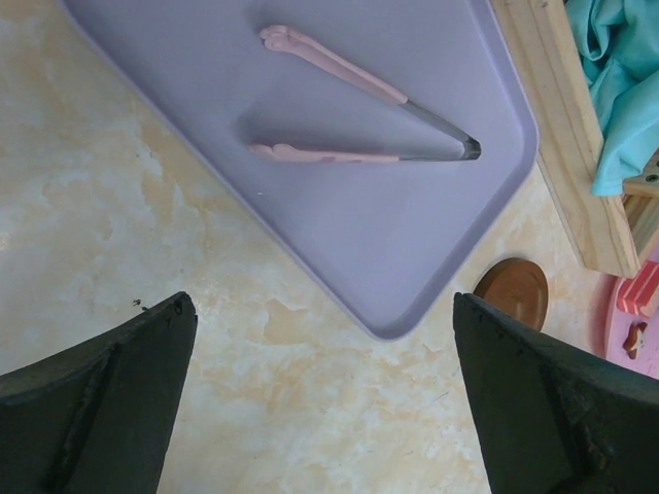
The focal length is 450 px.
Which lies at the greater depth: the spot at column 411, row 380 or the spot at column 393, row 117?
[A] the spot at column 393, row 117 [B] the spot at column 411, row 380
B
Farther one, the spot at column 347, row 385 or the spot at column 577, row 452?
[A] the spot at column 347, row 385 [B] the spot at column 577, row 452
A
Measure the straight-line distance from the spot at column 347, row 385 to the spot at column 614, row 236.
[A] 902 mm [B] 281 mm [C] 414 mm [D] 611 mm
B
